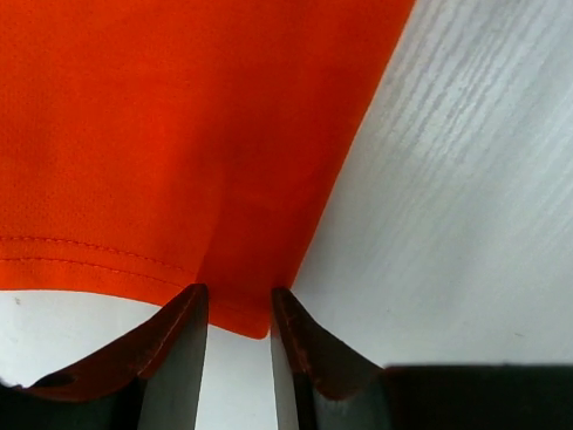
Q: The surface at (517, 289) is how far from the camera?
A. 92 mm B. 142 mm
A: B.
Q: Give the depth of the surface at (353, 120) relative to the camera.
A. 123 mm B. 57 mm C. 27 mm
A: A.
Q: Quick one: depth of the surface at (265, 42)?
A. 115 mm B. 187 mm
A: A.
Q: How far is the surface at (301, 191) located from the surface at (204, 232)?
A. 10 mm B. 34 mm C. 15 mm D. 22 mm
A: B.
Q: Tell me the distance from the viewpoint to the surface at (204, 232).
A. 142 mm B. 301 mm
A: A.
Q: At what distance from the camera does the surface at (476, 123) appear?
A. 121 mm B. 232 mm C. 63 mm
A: A.
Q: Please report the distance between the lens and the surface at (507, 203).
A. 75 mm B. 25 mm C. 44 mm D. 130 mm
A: D.
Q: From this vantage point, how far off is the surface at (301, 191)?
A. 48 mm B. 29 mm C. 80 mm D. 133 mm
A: D.
